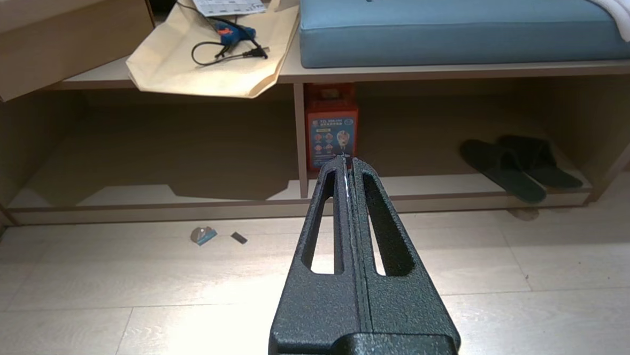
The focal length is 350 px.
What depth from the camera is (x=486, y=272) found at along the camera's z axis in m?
0.845

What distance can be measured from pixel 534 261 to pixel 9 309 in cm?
125.8

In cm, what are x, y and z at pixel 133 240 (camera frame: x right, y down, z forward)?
(-48.5, 16.9, 92.8)

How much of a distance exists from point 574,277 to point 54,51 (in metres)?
1.235

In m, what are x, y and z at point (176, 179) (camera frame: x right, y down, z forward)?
(-0.395, 0.004, 0.993)

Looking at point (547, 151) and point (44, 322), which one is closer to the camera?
point (44, 322)

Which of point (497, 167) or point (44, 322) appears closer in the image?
point (44, 322)

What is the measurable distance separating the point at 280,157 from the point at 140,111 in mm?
585

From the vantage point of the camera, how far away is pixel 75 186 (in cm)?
97.8

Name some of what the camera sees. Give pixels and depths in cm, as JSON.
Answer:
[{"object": "pale floor", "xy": [133, 287], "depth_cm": 82.8}]

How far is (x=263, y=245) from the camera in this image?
91.3cm

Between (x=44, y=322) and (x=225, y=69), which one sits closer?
(x=225, y=69)

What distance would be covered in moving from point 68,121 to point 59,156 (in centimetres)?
15.4

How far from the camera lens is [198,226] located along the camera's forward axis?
0.960m

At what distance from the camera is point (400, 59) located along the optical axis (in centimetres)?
70.6

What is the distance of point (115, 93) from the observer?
1240 mm

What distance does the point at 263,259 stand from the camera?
88.3 cm

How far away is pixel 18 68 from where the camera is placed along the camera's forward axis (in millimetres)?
633
